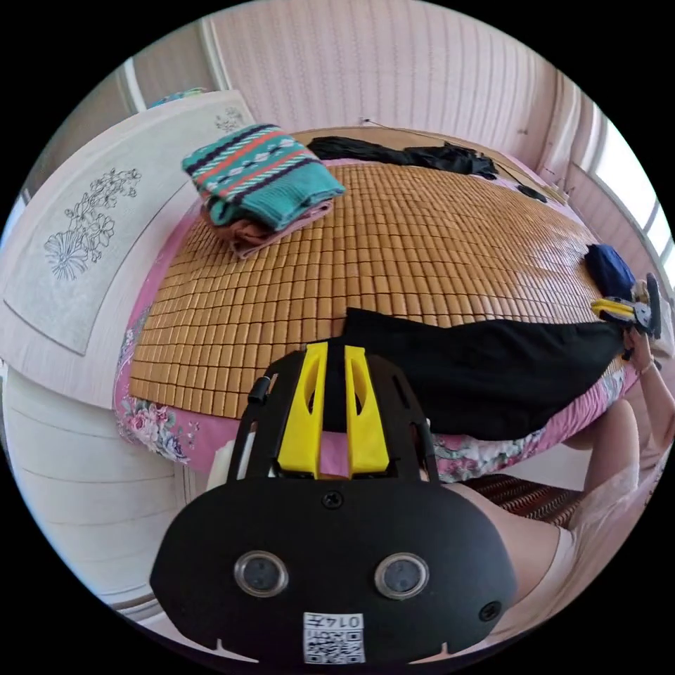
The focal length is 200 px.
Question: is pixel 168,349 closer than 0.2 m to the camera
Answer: no

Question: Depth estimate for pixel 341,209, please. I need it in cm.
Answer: 45.4 cm

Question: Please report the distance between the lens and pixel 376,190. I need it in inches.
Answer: 19.4 in

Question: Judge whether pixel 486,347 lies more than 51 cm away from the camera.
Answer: no

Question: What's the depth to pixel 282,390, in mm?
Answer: 87 mm

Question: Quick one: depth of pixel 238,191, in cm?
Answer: 30.1 cm

